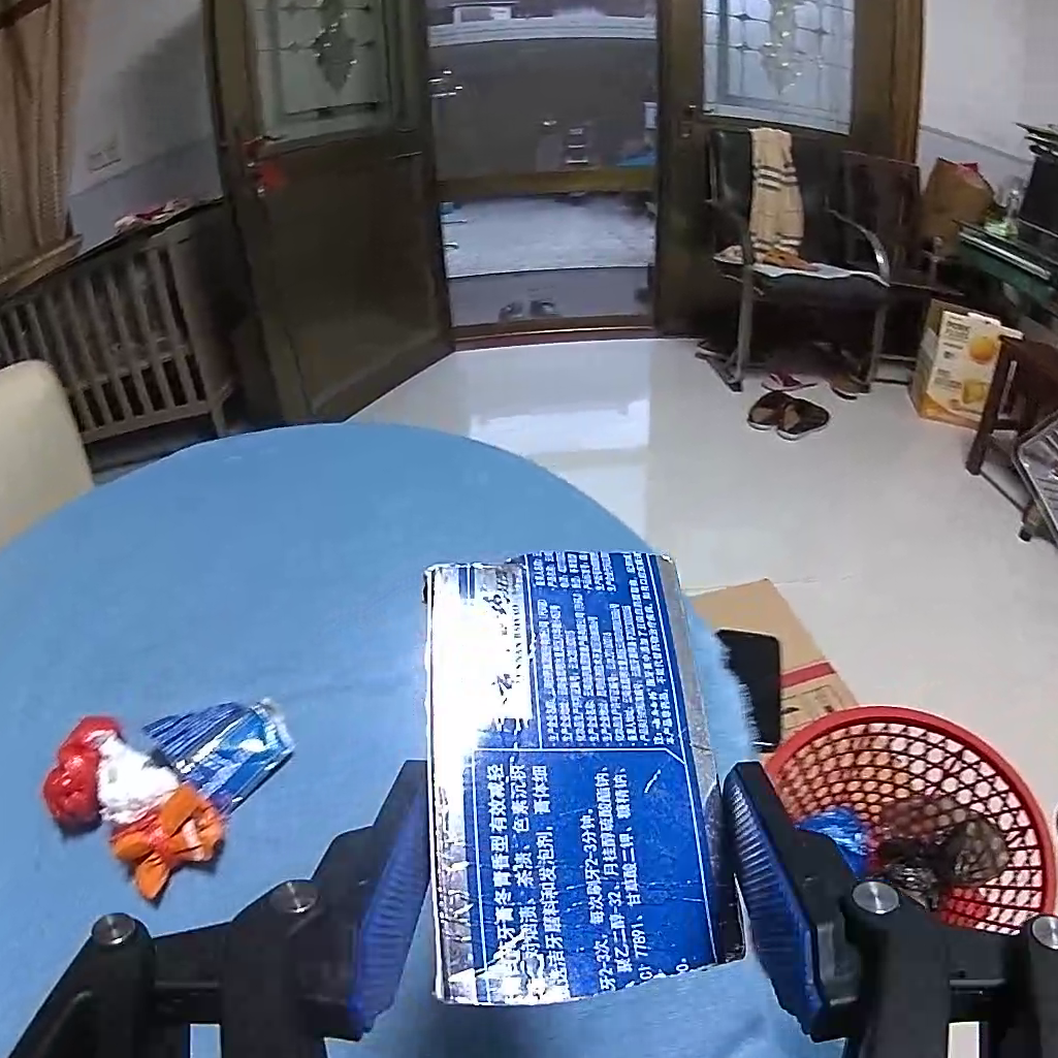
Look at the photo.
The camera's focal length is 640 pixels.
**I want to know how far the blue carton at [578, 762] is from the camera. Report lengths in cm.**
11.3 centimeters

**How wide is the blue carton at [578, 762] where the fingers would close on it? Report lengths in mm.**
53 millimeters

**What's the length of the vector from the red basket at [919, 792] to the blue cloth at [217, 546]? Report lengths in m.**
0.662 meters

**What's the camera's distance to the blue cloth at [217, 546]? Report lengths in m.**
0.534 meters

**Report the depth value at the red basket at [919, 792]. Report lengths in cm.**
44.9 centimeters

